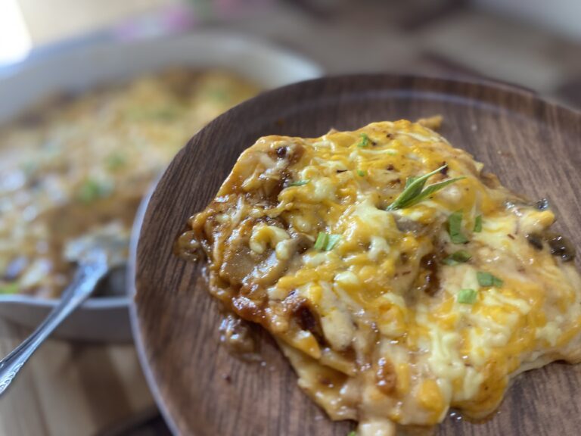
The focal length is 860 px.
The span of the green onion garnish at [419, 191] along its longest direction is 3 centimetres.
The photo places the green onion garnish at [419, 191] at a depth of 31 centimetres.
